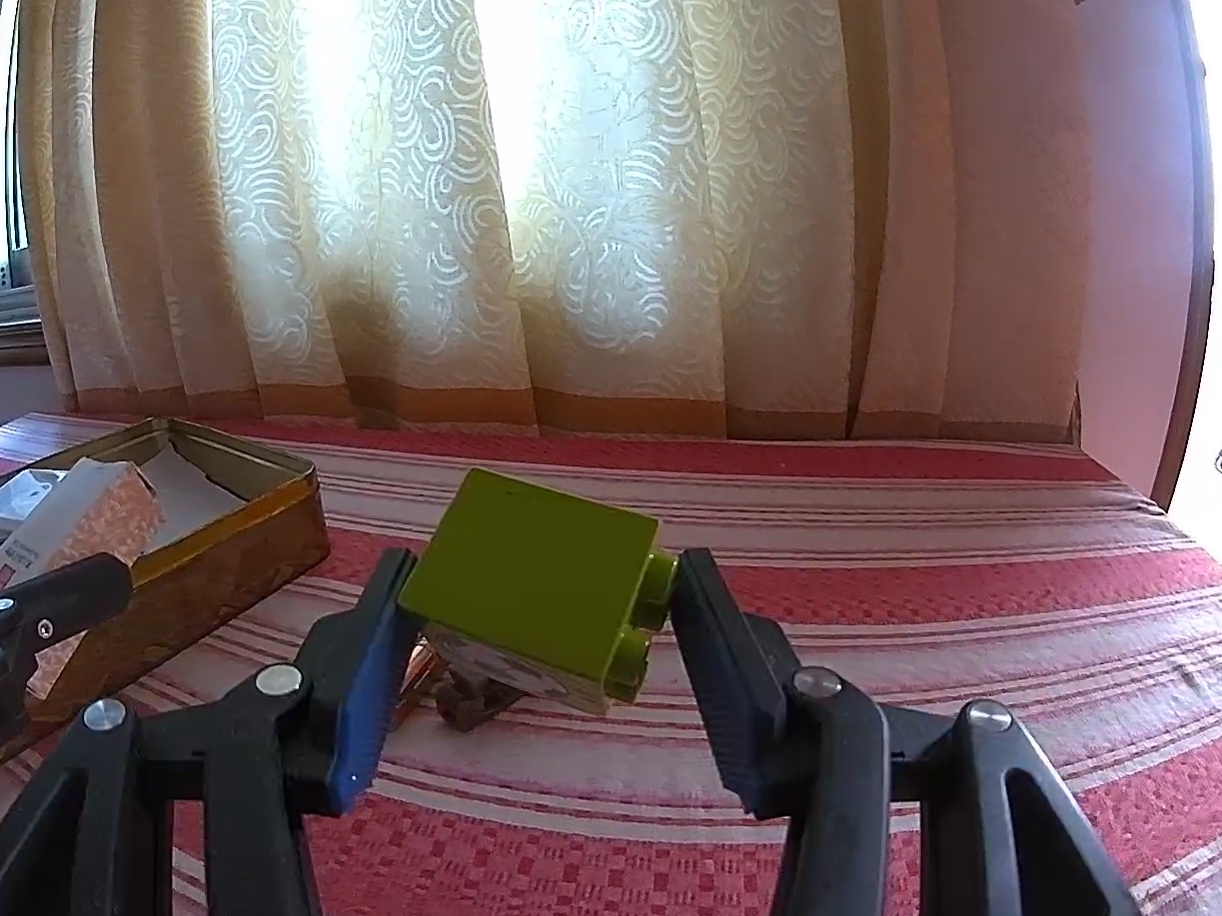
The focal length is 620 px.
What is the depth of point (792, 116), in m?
0.385
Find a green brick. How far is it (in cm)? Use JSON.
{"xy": [537, 585], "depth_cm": 10.0}
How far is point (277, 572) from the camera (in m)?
0.292
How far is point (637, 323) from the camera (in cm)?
45.2
